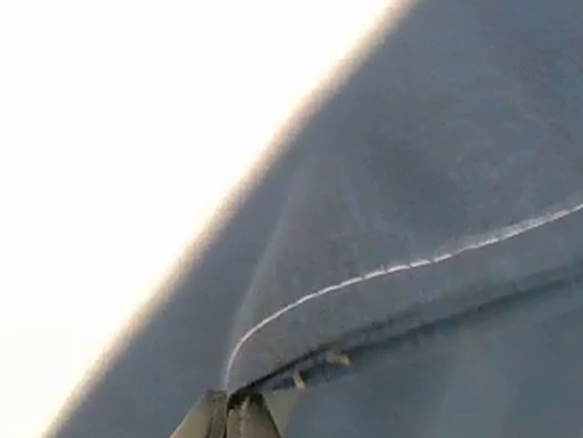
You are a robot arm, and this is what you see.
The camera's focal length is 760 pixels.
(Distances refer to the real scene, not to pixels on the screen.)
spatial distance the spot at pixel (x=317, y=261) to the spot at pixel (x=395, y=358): 39 millimeters
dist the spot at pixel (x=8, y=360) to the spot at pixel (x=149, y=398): 57 millimeters
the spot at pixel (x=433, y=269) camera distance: 229 millimeters
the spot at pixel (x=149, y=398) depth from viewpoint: 239 millimeters
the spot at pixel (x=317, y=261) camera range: 237 millimeters
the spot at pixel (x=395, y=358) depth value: 231 millimeters
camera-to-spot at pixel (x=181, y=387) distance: 237 millimeters
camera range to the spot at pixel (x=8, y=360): 257 millimeters
